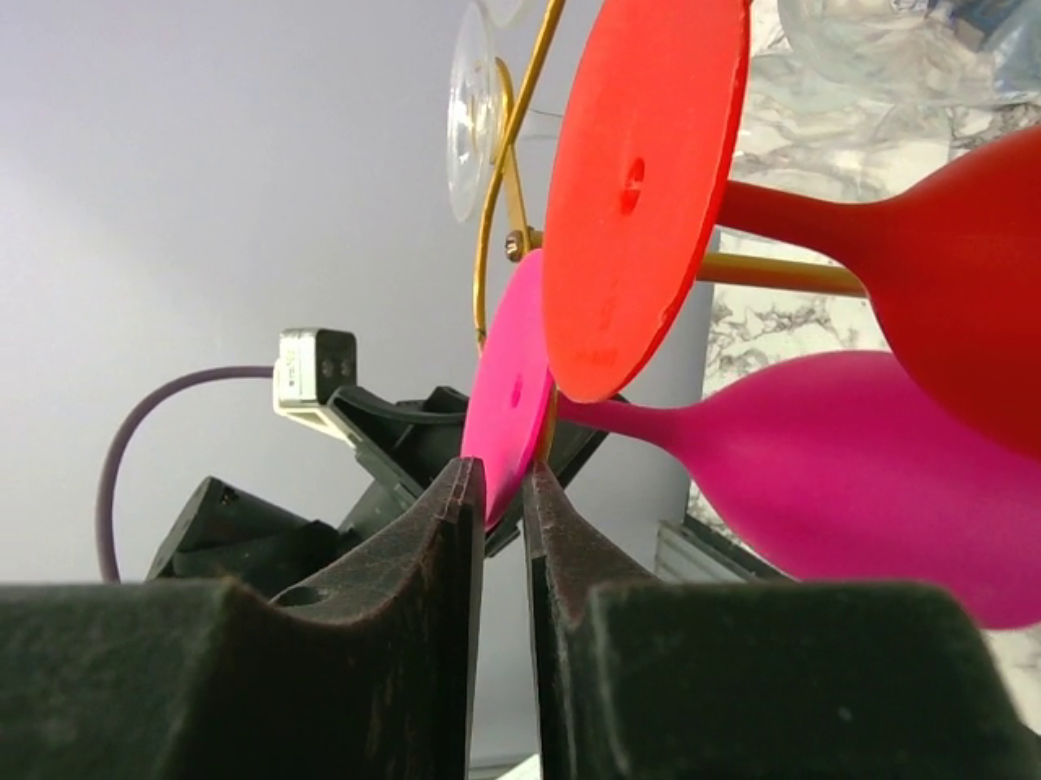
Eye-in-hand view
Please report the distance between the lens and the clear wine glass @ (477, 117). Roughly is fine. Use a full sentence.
The clear wine glass @ (477, 117) has a depth from the camera of 22 centimetres.
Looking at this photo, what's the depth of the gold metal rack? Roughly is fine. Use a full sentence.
The distance from the camera to the gold metal rack comes out to 21 centimetres.
